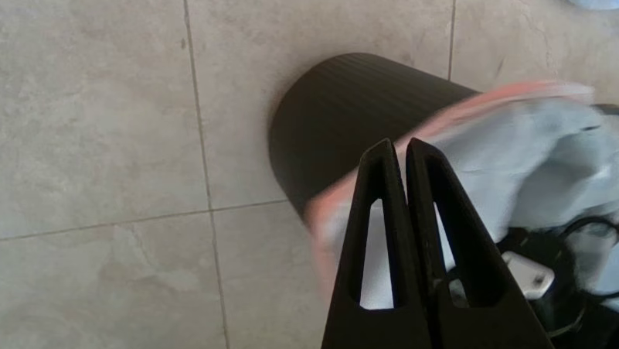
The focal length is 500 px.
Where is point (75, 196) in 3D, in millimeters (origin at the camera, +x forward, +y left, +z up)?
(572, 252, -24)

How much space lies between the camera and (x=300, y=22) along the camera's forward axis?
21.89 inches

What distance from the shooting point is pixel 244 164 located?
600 millimetres

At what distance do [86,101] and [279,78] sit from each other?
0.655ft

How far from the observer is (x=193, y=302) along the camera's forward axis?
2.134 ft

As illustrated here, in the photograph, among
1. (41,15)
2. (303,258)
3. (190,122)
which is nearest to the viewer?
(41,15)

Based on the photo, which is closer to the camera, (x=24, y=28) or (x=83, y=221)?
(x=24, y=28)

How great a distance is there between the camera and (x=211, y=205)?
610mm

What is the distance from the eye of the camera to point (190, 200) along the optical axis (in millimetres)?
603

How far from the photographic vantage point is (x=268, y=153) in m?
0.601

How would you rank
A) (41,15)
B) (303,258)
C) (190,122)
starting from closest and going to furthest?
(41,15)
(190,122)
(303,258)

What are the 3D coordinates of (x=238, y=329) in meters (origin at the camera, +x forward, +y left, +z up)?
(0.679, 0.093, -0.206)

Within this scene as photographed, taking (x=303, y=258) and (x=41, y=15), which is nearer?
(x=41, y=15)

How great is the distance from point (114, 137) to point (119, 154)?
1.9cm

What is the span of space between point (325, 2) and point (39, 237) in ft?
1.330

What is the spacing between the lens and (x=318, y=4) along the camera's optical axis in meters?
0.552

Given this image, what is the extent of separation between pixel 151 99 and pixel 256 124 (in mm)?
115

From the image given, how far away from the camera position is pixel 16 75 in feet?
1.697

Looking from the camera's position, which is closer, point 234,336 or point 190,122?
point 190,122

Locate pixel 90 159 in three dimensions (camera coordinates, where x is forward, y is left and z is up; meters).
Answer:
(0.561, 0.232, 0.016)

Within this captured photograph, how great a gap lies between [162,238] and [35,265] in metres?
0.136

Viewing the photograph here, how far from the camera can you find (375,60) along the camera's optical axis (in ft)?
1.742

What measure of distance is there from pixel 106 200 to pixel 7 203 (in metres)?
0.095
